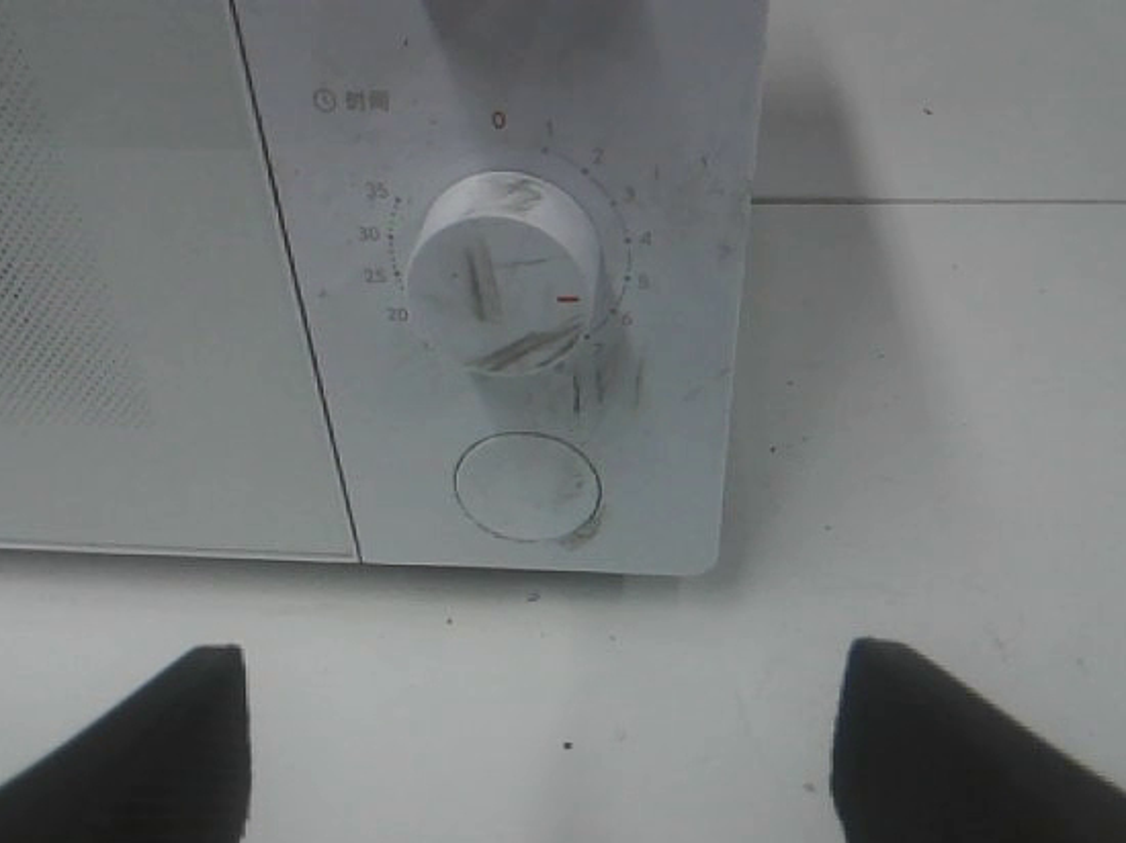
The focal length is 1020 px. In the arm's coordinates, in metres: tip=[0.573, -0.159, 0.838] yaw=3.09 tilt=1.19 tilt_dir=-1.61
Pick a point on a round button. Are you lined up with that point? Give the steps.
Round button: at (527, 485)
Going straight down, the gripper lands: below the image
Gap right in the image: about -0.003 m
Gap up in the image: about 0.109 m
Image right, in the arm's axes = (cos(yaw), sin(yaw)) = (cos(3.09), sin(3.09)) = (-0.999, 0.052)
Image up, in the arm's axes = (-sin(yaw), cos(yaw)) = (-0.052, -0.999)
Move = gap right * image right + gap up * image up = -0.003 * (-0.999, 0.052) + 0.109 * (-0.052, -0.999) = (-0.003, -0.109) m
Target = tip + move = (0.573, -0.159) + (-0.003, -0.109) = (0.570, -0.268) m
Length of the move = sqrt((-0.003)^2 + (-0.109)^2) = 0.109 m
Lined up (within 0.02 m)? 0.109 >= 0.02, so no
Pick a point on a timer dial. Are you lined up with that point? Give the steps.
Timer dial: at (498, 271)
Going straight down, the gripper lands: below the image
Gap right in the image: about -0.006 m
Gap up in the image: about 0.097 m
Image right, in the arm's axes = (cos(yaw), sin(yaw)) = (cos(3.09), sin(3.09)) = (-0.999, 0.052)
Image up, in the arm's axes = (-sin(yaw), cos(yaw)) = (-0.052, -0.999)
Move = gap right * image right + gap up * image up = -0.006 * (-0.999, 0.052) + 0.097 * (-0.052, -0.999) = (0.001, -0.097) m
Target = tip + move = (0.573, -0.159) + (0.001, -0.097) = (0.574, -0.256) m
Length of the move = sqrt(0.001^2 + (-0.097)^2) = 0.097 m
Lined up (within 0.02 m)? 0.097 >= 0.02, so no
